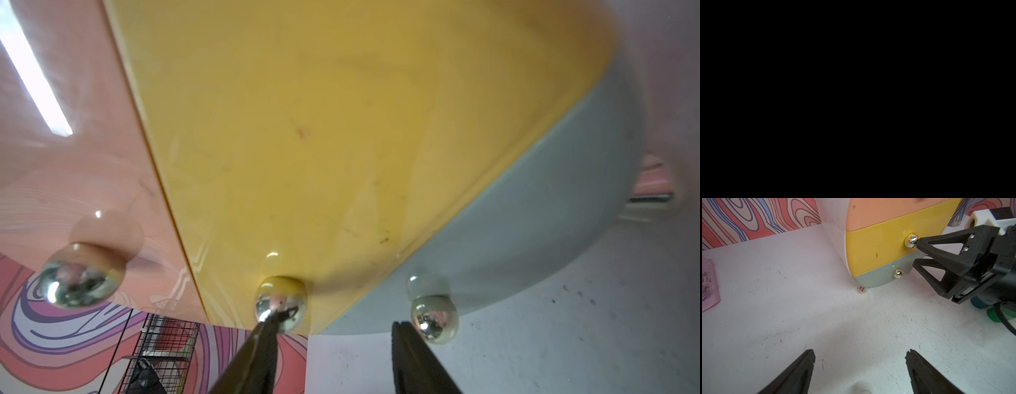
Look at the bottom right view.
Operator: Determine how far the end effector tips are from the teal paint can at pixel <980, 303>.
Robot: The teal paint can at pixel <980, 303> sits 33.6 cm from the gripper's fingertips.
